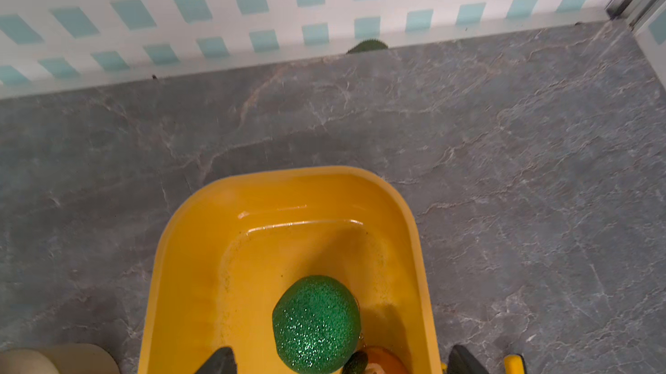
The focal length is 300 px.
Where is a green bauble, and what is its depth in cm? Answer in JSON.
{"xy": [316, 312], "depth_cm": 18.5}
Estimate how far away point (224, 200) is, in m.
0.214
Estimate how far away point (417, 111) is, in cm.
29.8
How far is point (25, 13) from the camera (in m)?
0.302
